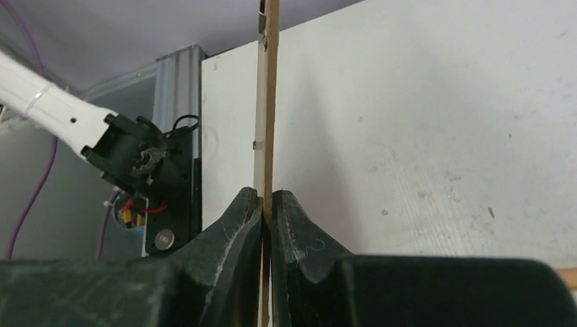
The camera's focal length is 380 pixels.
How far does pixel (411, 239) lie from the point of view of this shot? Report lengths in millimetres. Estimated at 420 mm.
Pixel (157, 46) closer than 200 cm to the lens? yes
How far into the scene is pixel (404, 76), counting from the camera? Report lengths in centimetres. About 51.8 cm.
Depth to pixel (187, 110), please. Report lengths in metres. About 0.628 m.
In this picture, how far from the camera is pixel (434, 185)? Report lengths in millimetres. Somewhere near 437 mm.
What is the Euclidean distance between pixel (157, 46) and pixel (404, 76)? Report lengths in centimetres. Roughly 45.7 cm.
